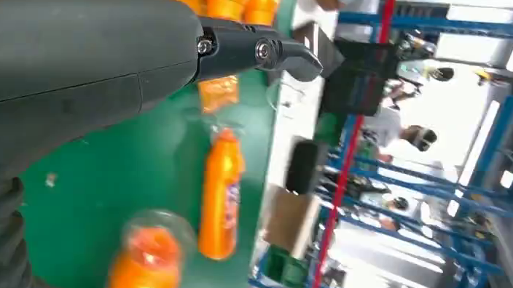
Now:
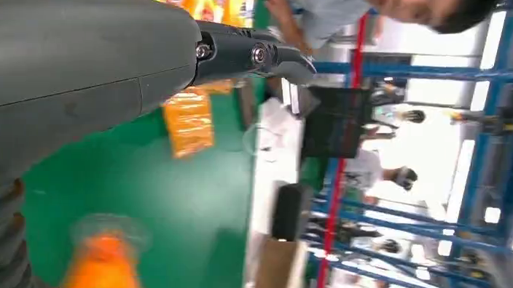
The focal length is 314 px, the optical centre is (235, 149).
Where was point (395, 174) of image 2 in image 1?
[413, 134]
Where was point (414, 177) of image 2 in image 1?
[432, 139]
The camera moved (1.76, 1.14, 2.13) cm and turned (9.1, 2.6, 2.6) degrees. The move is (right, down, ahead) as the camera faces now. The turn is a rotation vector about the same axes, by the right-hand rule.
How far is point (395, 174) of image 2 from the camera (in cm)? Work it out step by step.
In image 1: (413, 134)
Lens distortion: small
Without the rotation = (413, 134) rotated by (-9.1, -2.6, -2.6) degrees = (395, 176)
Shift in y = 176 - 174 = 2 px, too small to triangulate
Estimated depth ≈ 244.8 cm
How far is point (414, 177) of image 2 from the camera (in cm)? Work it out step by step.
In image 1: (432, 139)
Lens distortion: small
Without the rotation = (432, 139) rotated by (-9.1, -2.6, -2.6) degrees = (414, 180)
Shift in y = 180 - 177 = 3 px, too small to triangulate
Estimated depth ≈ 240.4 cm
